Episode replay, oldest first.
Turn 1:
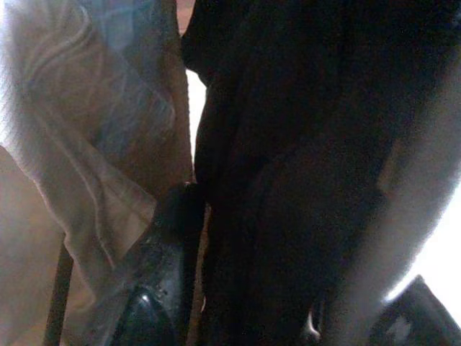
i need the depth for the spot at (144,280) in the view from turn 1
5.8 cm.
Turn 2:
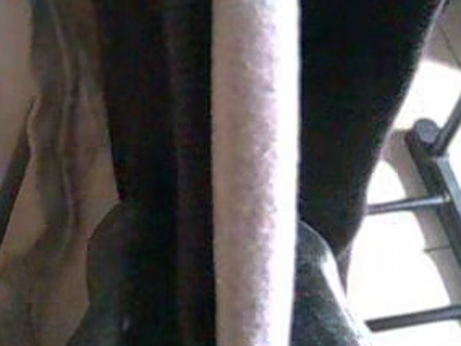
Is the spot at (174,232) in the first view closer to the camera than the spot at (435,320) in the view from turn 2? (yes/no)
Yes.
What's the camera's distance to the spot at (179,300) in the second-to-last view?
6.2 cm.
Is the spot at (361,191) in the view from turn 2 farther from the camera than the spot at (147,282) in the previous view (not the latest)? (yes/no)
Yes.
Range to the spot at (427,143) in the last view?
96.5 cm.
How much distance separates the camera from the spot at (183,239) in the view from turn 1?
6.9 cm.
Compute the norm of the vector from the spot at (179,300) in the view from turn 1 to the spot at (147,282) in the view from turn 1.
0.8 cm.
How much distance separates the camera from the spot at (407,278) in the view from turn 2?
84.3 cm.
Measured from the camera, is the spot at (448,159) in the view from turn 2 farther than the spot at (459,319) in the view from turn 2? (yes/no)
Yes.
